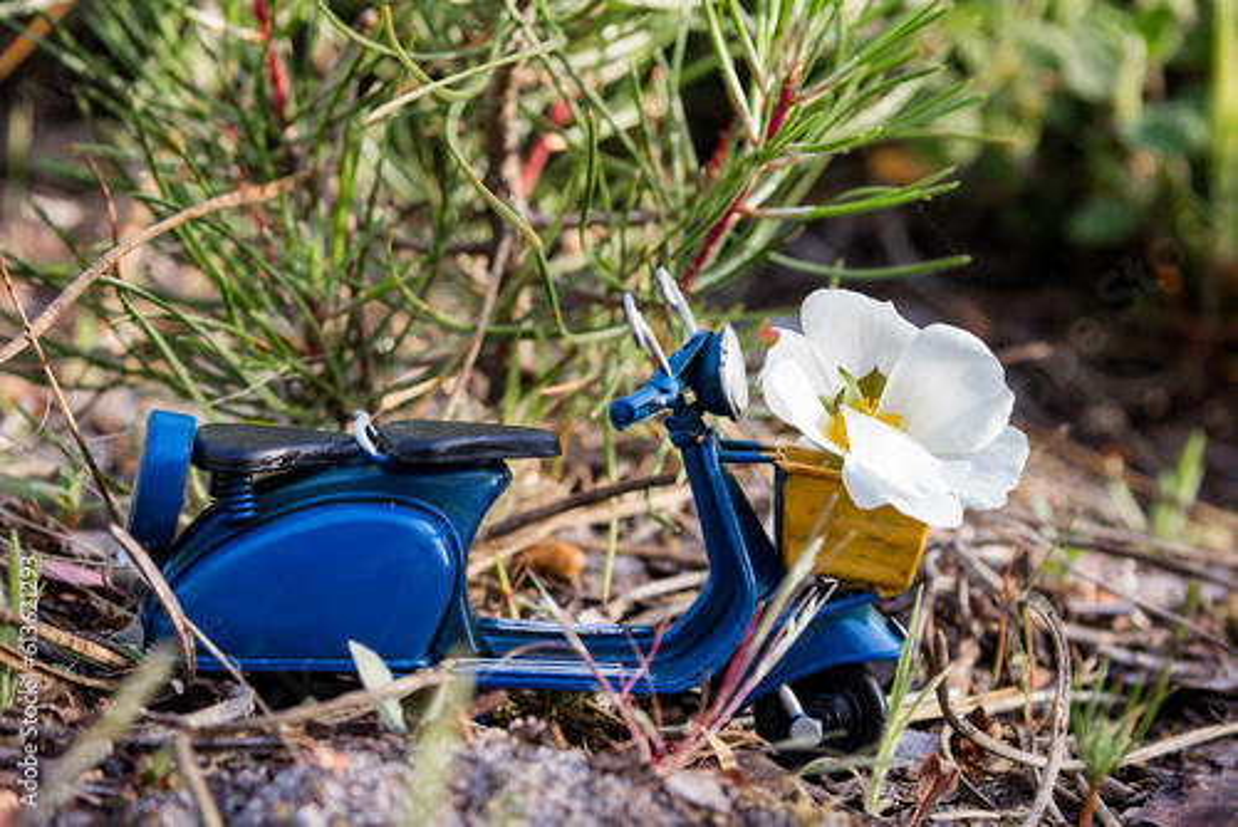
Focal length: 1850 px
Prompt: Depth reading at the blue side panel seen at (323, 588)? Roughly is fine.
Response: 28 cm.

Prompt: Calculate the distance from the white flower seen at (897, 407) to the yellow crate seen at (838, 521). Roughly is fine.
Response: 2 cm.

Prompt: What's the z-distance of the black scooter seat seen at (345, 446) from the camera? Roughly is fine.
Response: 28 cm.

